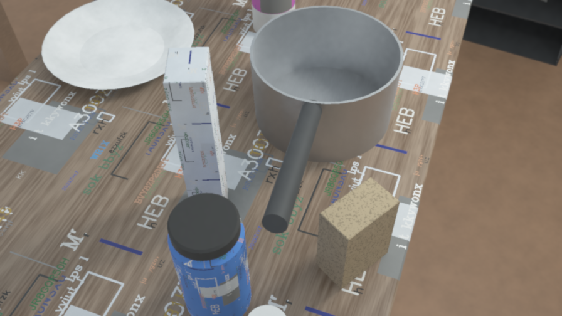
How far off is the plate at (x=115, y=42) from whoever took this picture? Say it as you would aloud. eighty centimetres
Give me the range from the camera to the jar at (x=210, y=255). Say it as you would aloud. forty-four centimetres
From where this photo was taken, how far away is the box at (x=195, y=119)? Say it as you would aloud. forty-nine centimetres
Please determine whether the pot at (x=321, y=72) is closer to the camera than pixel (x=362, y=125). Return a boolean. false
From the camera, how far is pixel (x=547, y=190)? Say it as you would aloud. one hundred sixty centimetres
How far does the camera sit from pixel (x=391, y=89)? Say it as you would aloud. sixty-two centimetres
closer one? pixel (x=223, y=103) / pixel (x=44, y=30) pixel (x=223, y=103)
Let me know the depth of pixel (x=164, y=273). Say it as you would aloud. fifty-seven centimetres
